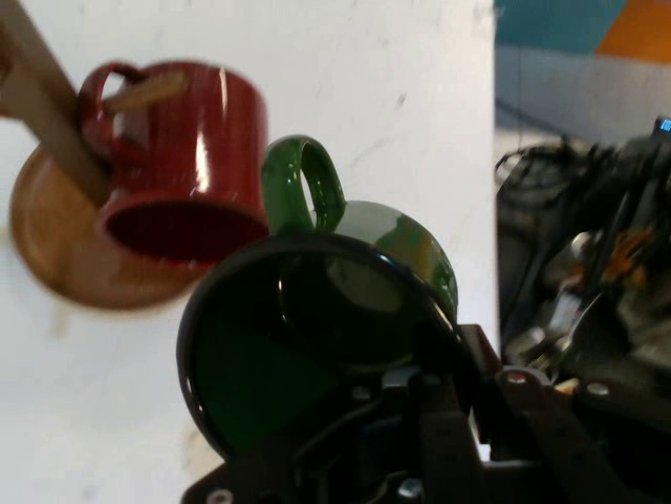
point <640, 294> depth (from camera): 71.2 centimeters.
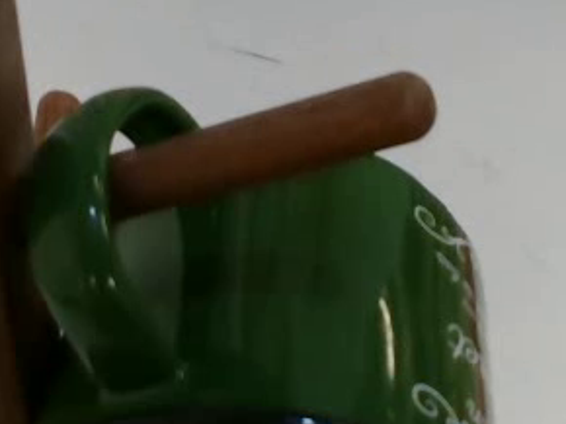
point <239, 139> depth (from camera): 15.7 centimeters.
